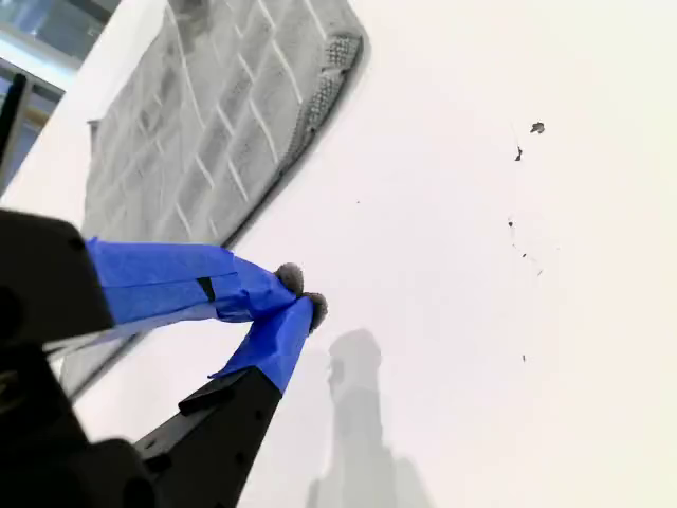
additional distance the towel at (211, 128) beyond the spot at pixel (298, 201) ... 9.6 cm
